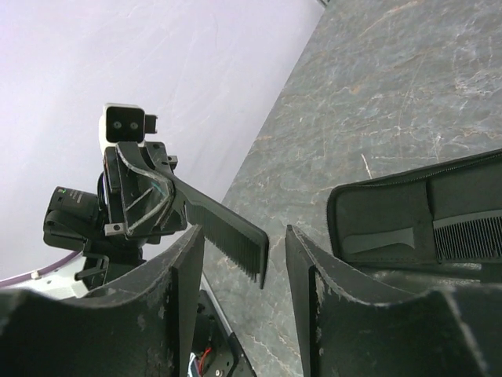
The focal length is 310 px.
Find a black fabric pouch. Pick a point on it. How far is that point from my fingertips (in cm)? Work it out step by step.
Where the fingertips would meet: at (245, 232), depth ≈ 14.9 cm
Black fabric pouch: at (434, 214), depth ≈ 27.7 cm
Forward = object depth − fingertip depth = 27.7 − 14.9 = 12.8 cm
Right of the fingertips ≈ 17.1 cm
Down from the fingertips ≈ 0.2 cm
Straight-line distance = √(forward² + right² + down²) = √(12.8² + 17.1² + 0.2²) = 21.4 cm
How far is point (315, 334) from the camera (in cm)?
8.3
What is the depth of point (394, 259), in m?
0.305
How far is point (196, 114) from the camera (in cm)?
71.0
